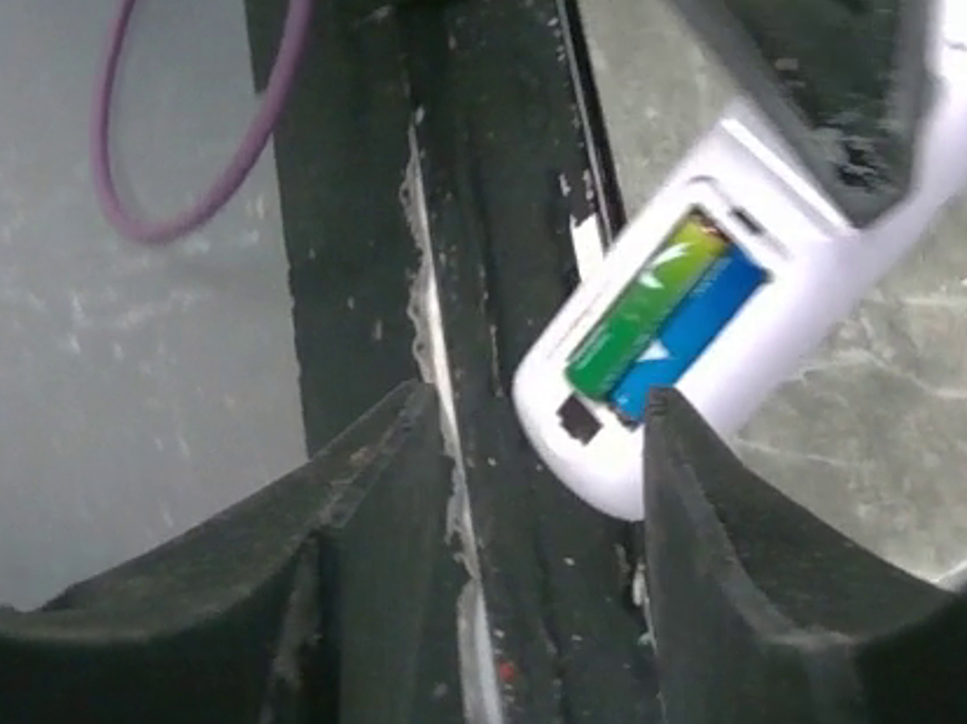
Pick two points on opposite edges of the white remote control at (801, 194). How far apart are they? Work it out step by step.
Physical size ≈ 4.2 cm
Opposite edges: (719, 119), (886, 272)
Apparent size = √((886 - 719)² + (272 - 119)²) = 226 px
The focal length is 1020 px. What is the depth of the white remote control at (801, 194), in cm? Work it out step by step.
Depth = focal length × physical size / apparent size = 1020 × 4.2 / 226 = 19.0 cm
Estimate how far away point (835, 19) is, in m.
0.17
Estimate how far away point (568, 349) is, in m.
0.21
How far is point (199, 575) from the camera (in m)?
0.08
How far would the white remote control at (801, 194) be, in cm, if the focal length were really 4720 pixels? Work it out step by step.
Depth = focal length × physical size / apparent size = 4720 × 4.2 / 226 = 87.7 cm
